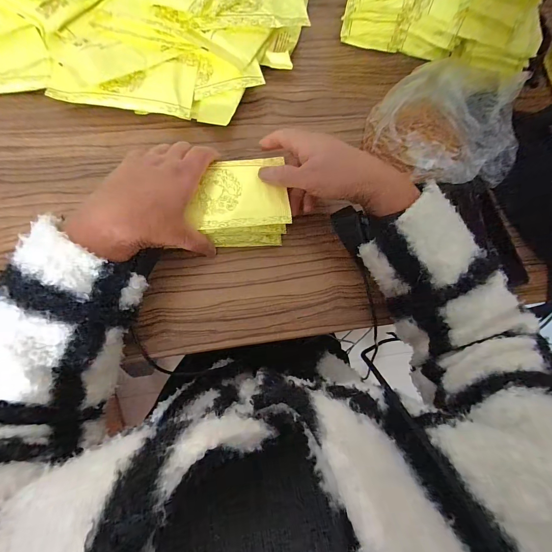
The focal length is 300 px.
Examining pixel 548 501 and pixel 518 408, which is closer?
pixel 548 501

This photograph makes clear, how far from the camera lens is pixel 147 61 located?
15.26 inches

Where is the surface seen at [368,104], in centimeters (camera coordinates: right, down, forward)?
(13.4, -25.0, 43.1)

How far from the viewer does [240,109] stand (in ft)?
1.355

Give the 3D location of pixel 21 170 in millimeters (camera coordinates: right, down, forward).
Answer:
(-313, -130, 363)

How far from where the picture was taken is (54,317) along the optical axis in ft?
0.737

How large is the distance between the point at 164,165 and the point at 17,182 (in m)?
0.219

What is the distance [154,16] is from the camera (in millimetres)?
382

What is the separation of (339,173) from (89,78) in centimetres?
33.8

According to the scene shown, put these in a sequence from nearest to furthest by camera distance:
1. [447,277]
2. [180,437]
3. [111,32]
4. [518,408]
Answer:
[180,437] < [518,408] < [447,277] < [111,32]

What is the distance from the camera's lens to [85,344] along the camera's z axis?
24.2 centimetres

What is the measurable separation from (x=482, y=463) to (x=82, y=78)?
0.539m

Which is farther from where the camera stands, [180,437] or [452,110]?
[452,110]

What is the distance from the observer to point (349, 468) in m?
0.137

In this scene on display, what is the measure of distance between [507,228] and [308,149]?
301 millimetres

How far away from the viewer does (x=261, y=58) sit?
1.368 ft

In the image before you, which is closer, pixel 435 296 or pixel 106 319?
pixel 106 319

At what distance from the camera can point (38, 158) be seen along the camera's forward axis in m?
0.368

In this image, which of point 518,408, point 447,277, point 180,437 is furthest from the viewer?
point 447,277

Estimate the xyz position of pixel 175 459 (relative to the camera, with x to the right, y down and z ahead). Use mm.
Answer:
(-42, 76, 122)

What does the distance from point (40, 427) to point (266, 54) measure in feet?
1.660

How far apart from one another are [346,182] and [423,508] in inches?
10.09

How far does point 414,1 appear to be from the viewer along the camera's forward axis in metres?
0.404
